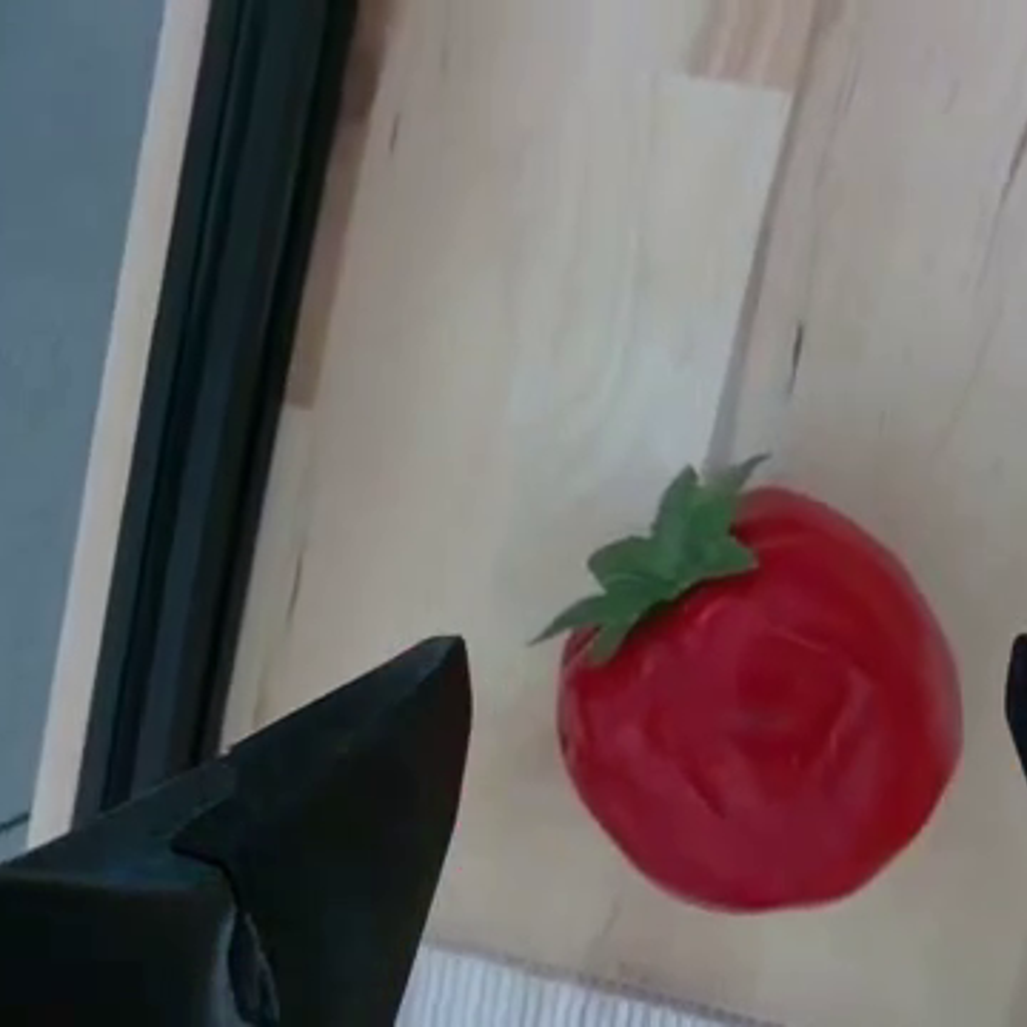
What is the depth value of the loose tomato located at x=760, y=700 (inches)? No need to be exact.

5 inches

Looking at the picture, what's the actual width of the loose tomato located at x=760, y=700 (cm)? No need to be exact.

6 centimeters

